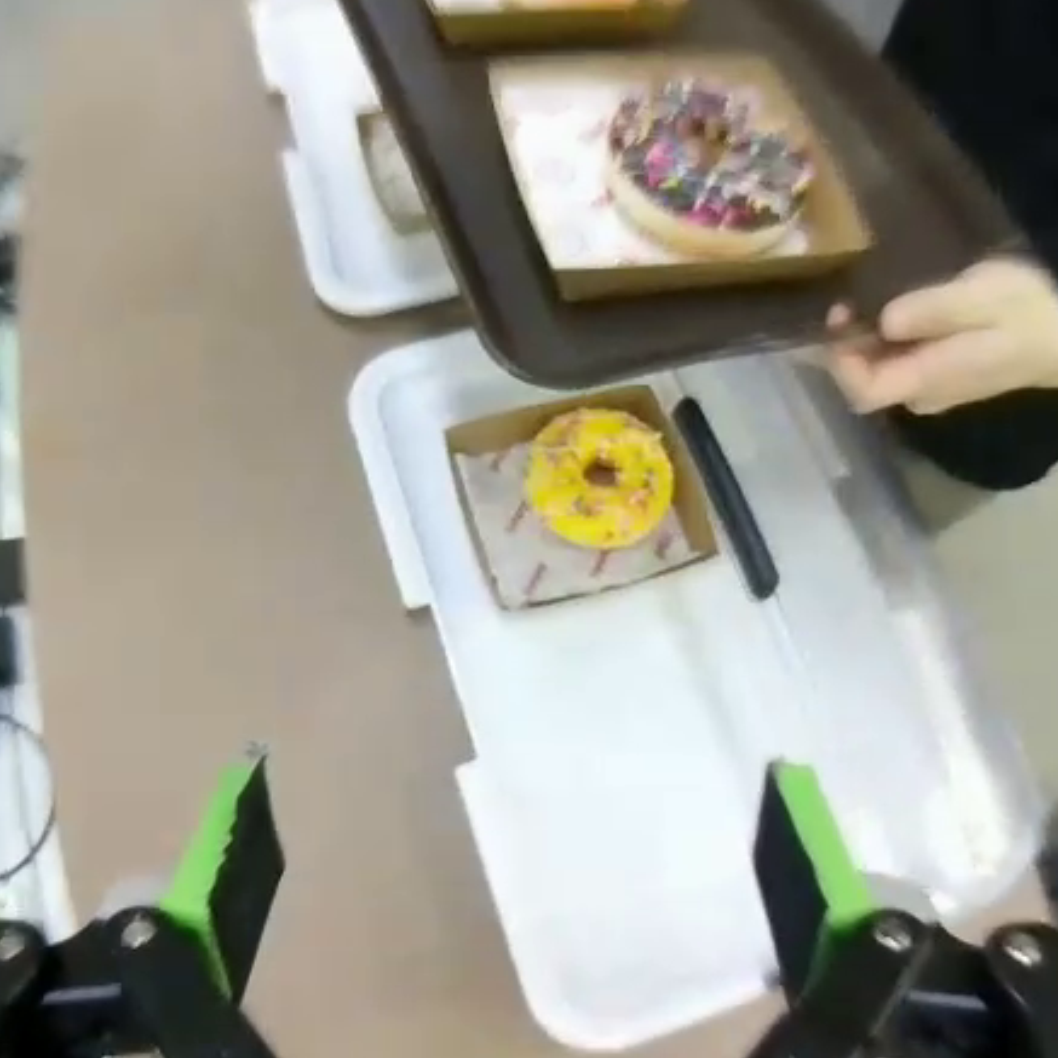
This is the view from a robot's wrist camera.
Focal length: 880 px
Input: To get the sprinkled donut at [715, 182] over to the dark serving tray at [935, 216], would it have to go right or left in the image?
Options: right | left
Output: right
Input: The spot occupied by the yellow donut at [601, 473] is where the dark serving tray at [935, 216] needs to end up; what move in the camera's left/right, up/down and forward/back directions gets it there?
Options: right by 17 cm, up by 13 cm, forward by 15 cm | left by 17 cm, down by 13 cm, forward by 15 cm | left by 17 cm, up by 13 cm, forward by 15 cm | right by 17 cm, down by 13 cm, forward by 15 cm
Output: left by 17 cm, down by 13 cm, forward by 15 cm
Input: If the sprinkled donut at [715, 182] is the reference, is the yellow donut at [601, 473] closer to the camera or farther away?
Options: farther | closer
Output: farther
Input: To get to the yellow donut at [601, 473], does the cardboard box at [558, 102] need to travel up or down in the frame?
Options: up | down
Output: down
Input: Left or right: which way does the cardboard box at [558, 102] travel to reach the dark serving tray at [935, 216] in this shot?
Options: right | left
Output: right
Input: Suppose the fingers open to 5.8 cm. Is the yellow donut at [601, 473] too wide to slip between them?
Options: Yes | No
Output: Yes
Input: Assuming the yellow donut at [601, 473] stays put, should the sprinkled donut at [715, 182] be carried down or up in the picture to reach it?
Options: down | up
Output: down
